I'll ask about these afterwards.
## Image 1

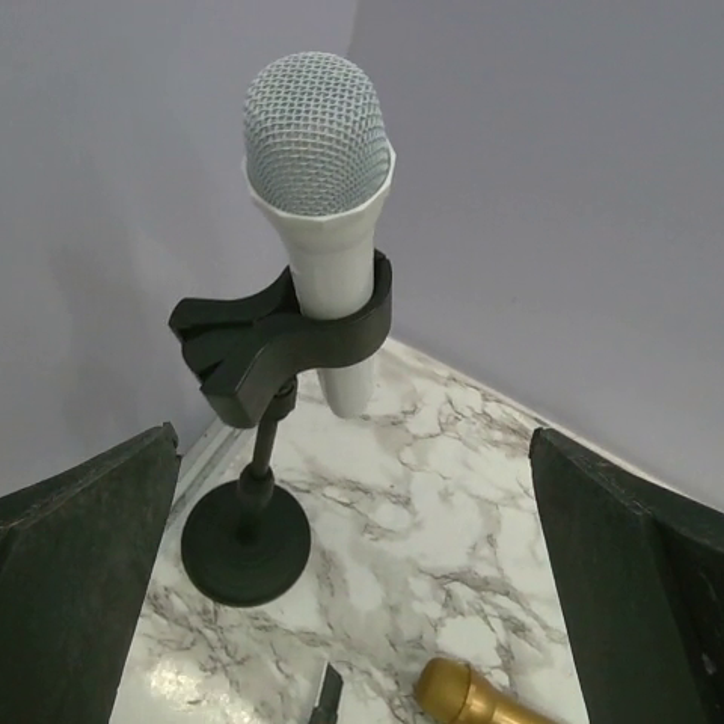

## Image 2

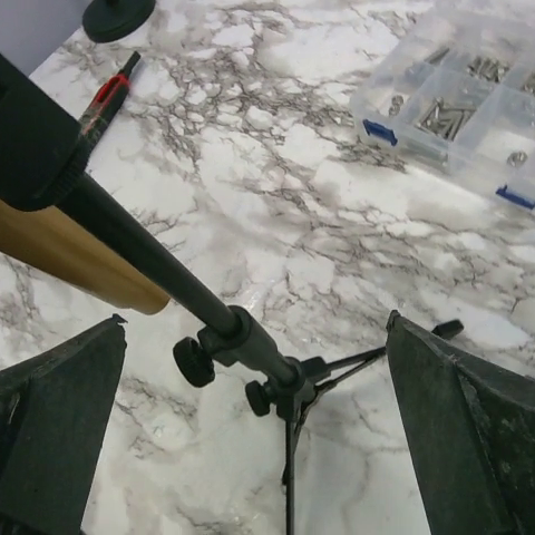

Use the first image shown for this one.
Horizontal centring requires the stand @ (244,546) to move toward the right.
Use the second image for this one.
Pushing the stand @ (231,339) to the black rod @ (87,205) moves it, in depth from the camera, closer
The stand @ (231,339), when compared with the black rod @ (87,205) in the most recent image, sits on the right.
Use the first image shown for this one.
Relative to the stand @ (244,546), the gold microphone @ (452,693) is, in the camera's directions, 0.169 metres right, 0.095 metres down and 0.054 metres back.
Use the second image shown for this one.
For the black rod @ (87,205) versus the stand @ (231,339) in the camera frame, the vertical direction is up.
